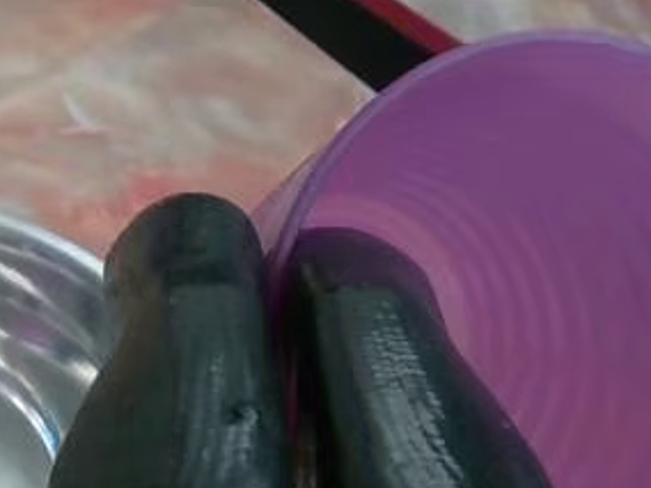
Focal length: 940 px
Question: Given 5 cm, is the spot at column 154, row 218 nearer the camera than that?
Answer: No

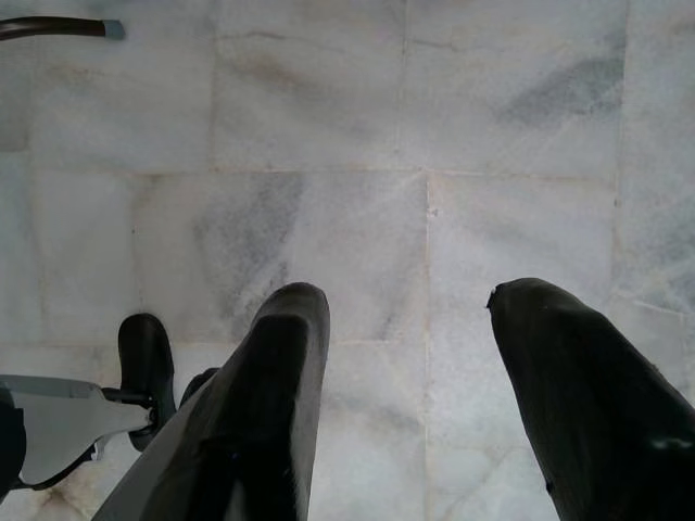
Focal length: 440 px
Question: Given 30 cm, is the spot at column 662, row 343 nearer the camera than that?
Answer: No

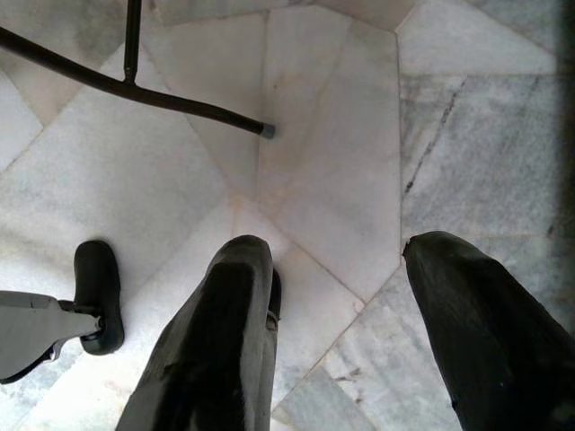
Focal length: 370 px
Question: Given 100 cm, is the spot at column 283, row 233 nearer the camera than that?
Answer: Yes

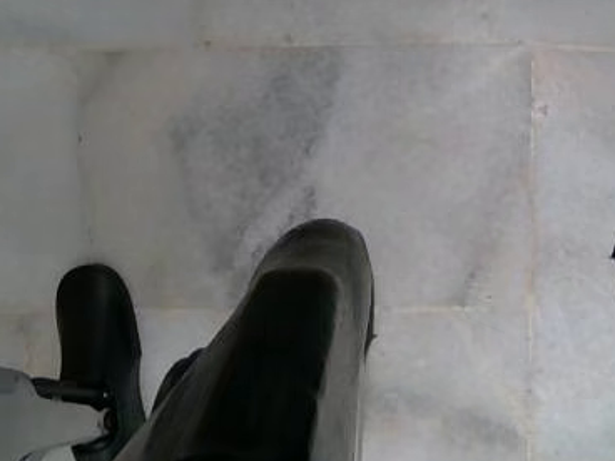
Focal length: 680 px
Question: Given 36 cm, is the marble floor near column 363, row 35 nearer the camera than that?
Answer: No

